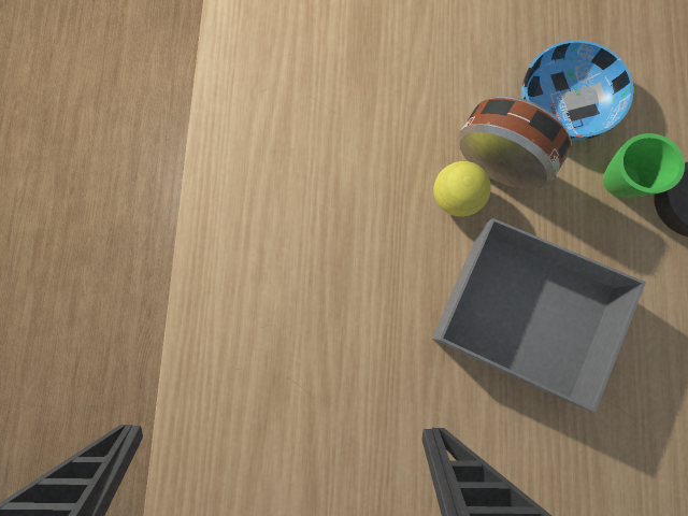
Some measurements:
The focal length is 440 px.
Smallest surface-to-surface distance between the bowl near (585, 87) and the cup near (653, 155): 1.9 centimetres
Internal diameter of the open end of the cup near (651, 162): 4.3 centimetres
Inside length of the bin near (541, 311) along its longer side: 12.1 centimetres
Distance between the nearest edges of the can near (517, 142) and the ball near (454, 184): 0.6 centimetres
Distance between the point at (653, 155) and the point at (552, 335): 17.6 centimetres
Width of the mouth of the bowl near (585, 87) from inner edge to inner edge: 8.7 centimetres
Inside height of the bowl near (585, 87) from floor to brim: 2.5 centimetres
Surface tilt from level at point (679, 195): 0 deg
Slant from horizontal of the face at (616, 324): 90 deg
